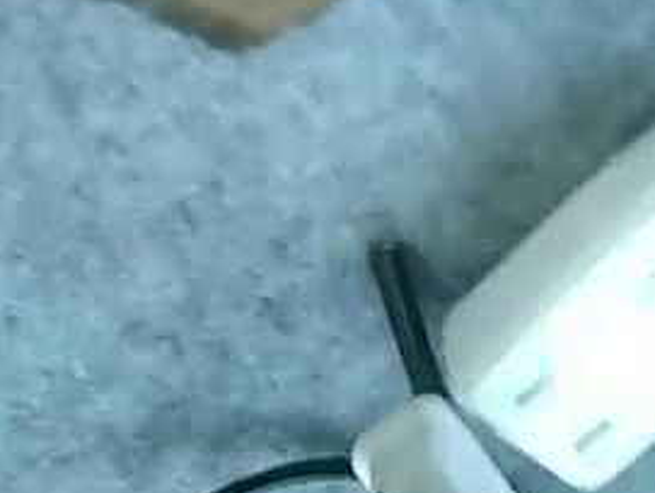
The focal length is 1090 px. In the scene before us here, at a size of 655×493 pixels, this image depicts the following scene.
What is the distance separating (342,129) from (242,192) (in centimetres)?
1.7

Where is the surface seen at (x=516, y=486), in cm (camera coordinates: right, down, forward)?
(3.1, 4.0, 17.7)

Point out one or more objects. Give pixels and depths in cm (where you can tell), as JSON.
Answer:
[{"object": "outlet socket", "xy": [634, 327], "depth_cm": 14.6}, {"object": "plug", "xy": [431, 465]}]

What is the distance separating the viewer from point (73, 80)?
156mm

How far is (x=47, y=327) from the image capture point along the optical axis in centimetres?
17.0

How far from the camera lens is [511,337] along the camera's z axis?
149 millimetres

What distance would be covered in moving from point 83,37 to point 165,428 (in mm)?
60

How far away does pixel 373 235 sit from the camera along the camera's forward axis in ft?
0.53

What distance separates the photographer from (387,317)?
165mm

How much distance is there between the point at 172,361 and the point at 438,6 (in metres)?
0.07

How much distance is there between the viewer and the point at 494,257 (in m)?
0.16

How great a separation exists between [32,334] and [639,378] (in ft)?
0.29

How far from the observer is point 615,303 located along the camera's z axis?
144 mm

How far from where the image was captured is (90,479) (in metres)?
0.18

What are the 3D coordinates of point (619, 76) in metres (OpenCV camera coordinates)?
(0.041, -0.025, 0.153)
